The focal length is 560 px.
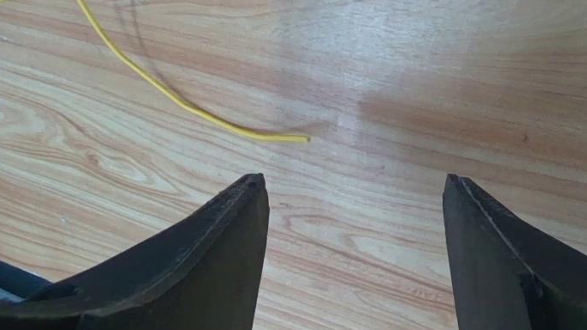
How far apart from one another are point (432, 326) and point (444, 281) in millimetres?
19

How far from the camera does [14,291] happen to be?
0.315 meters

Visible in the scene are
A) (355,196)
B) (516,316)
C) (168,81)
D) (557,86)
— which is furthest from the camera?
(168,81)

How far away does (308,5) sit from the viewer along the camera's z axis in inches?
6.80

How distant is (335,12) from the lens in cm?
16.9

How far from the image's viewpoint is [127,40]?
0.698 ft

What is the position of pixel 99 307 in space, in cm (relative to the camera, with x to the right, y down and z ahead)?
(-2.3, 1.7, 7.0)

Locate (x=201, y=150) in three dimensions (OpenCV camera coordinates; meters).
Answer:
(-0.034, -0.006, 0.214)

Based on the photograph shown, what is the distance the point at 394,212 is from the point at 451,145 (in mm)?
32

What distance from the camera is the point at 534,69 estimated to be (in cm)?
14.7

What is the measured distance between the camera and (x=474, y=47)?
0.501ft

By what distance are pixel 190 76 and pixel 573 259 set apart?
0.152 meters

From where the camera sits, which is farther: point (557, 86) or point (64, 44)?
point (64, 44)

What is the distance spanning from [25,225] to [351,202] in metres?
0.174

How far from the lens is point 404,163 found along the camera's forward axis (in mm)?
176

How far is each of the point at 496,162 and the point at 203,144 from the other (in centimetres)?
10.7

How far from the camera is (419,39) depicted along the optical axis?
0.160 metres

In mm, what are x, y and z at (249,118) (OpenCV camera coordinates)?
(-15, -17, 199)

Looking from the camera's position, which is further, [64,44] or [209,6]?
[64,44]

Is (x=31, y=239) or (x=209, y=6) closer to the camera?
(x=209, y=6)

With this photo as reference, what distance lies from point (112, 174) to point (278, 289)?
0.085 metres

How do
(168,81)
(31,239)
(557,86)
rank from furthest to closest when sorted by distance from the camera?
(31,239) → (168,81) → (557,86)

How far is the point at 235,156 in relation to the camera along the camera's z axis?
207 millimetres
